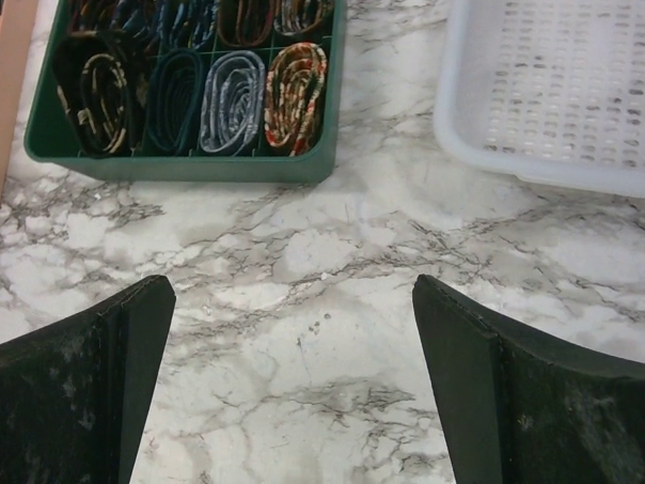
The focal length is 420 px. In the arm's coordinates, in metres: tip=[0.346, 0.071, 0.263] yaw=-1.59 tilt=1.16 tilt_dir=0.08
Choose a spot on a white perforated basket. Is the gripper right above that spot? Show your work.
White perforated basket: pixel (541, 99)
Going straight down, the gripper lands at: (363, 324)
Offset right in the picture ≈ 0.175 m
Offset up in the picture ≈ 0.196 m
Picture right, in the arm's axes = (cos(yaw), sin(yaw)) = (cos(-1.59), sin(-1.59)) = (-0.019, -1.000)
Picture up, in the arm's axes = (-sin(yaw), cos(yaw)) = (1.000, -0.019)
Move = offset right · picture right + offset up · picture up = 0.175 · (-0.019, -1.000) + 0.196 · (1.000, -0.019) = (0.193, -0.179) m
Target = tip + move = (0.346, 0.071) + (0.193, -0.179) = (0.539, -0.108) m
Distance to move = √(0.193² + (-0.179)²) = 0.263 m
Lined up (within 0.02 m)? 0.263 ≥ 0.02, so no
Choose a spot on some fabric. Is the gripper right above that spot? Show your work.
Fabric: pixel (295, 83)
Going straight down, the gripper lands at: (363, 324)
Offset right in the picture ≈ -0.043 m
Offset up in the picture ≈ 0.204 m
Picture right, in the arm's axes = (cos(yaw), sin(yaw)) = (cos(-1.59), sin(-1.59)) = (-0.019, -1.000)
Picture up, in the arm's axes = (-sin(yaw), cos(yaw)) = (1.000, -0.019)
Move = offset right · picture right + offset up · picture up = -0.043 · (-0.019, -1.000) + 0.204 · (1.000, -0.019) = (0.205, 0.039) m
Target = tip + move = (0.346, 0.071) + (0.205, 0.039) = (0.551, 0.110) m
Distance to move = √(0.205² + 0.039²) = 0.209 m
Lined up (within 0.02 m)? 0.209 ≥ 0.02, so no
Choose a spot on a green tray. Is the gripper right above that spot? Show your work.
Green tray: pixel (50, 141)
Going straight down, the gripper lands at: (363, 324)
Offset right in the picture ≈ -0.307 m
Offset up in the picture ≈ 0.187 m
Picture right, in the arm's axes = (cos(yaw), sin(yaw)) = (cos(-1.59), sin(-1.59)) = (-0.019, -1.000)
Picture up, in the arm's axes = (-sin(yaw), cos(yaw)) = (1.000, -0.019)
Move = offset right · picture right + offset up · picture up = -0.307 · (-0.019, -1.000) + 0.187 · (1.000, -0.019) = (0.193, 0.303) m
Target = tip + move = (0.346, 0.071) + (0.193, 0.303) = (0.539, 0.374) m
Distance to move = √(0.193² + 0.303²) = 0.359 m
Lined up (within 0.02 m)? 0.359 ≥ 0.02, so no
